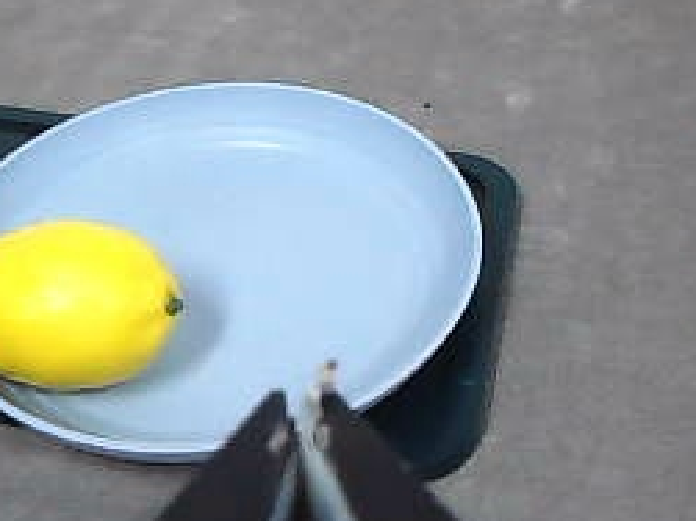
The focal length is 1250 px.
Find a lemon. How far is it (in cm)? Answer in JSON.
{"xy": [67, 303], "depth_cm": 39.8}
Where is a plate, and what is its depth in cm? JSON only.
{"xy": [314, 225], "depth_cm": 48.9}
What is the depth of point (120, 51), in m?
0.61
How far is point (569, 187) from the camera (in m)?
0.52
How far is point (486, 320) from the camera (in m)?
0.46
